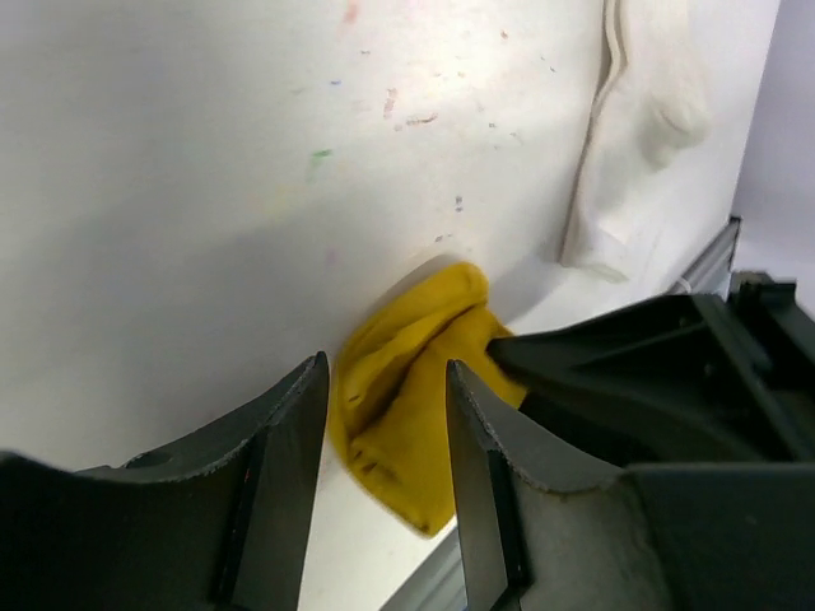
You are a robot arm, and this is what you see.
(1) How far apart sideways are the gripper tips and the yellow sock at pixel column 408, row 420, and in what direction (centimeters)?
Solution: 0.7 cm to the right
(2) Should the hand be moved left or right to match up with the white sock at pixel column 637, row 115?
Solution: Right
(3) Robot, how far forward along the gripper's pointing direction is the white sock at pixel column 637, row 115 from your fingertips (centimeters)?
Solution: Approx. 17.2 cm
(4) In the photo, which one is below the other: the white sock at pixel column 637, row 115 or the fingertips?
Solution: The fingertips
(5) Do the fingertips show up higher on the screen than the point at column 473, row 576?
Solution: Yes
